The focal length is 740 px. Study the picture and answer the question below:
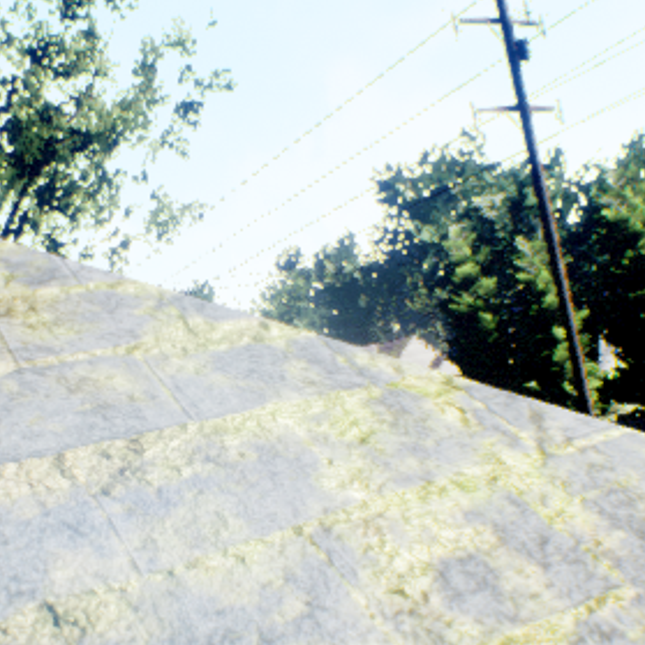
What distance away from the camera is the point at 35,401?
1528 mm

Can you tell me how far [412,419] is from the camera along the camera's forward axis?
1758mm

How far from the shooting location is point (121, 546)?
1.21m

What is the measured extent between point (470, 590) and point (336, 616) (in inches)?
10.2

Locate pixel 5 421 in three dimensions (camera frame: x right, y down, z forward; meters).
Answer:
(-0.66, 0.21, 1.44)

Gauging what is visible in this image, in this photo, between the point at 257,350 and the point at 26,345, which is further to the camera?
the point at 257,350

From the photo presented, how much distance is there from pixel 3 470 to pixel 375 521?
72 cm

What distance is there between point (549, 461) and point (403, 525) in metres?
0.45

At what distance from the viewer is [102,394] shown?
1.60m

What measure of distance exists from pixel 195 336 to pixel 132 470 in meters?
0.58

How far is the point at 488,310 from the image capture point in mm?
39195

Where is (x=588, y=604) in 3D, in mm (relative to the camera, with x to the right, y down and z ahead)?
(451, 499, 1339)

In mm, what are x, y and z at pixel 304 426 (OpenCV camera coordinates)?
(-49, 239, 1646)

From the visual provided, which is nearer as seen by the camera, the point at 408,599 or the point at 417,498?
the point at 408,599

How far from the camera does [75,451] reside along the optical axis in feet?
4.61

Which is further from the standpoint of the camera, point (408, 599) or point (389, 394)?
point (389, 394)

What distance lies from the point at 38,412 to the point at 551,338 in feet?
117

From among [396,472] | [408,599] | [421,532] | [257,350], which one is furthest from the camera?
[257,350]

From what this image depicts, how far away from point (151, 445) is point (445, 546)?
60 cm

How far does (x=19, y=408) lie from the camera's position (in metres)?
1.49

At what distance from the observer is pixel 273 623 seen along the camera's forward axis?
3.74 feet

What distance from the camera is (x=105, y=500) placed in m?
1.30

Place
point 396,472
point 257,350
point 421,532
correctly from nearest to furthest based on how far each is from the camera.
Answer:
point 421,532, point 396,472, point 257,350
